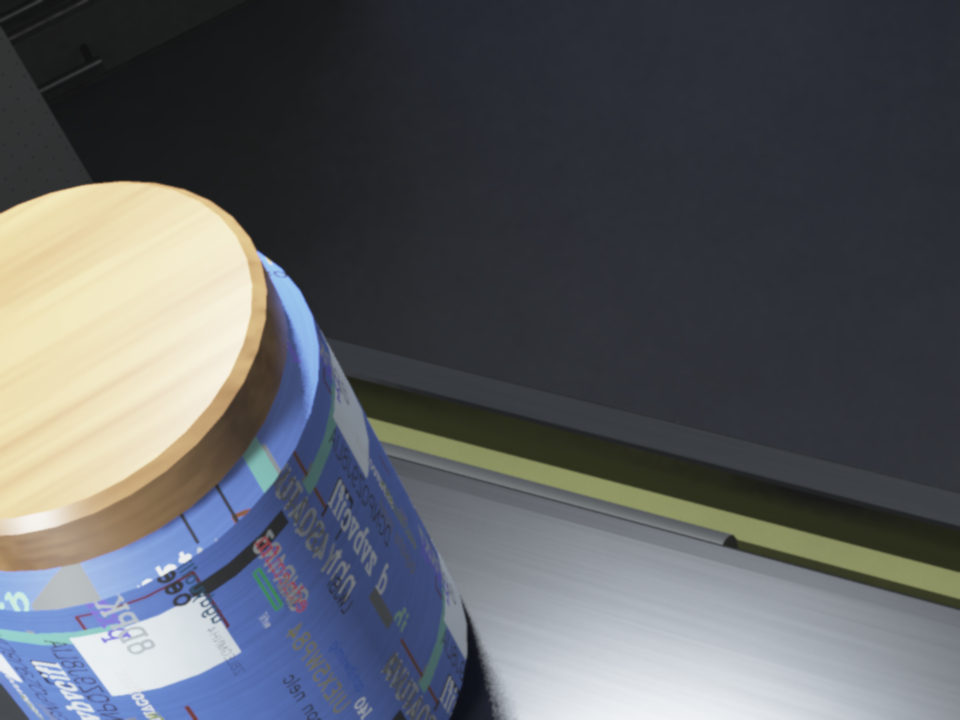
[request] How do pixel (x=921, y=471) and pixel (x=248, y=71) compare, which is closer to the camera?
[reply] pixel (x=921, y=471)
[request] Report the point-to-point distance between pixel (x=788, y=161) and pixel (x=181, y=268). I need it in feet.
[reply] 5.8
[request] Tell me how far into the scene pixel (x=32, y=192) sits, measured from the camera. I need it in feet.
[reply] 4.3
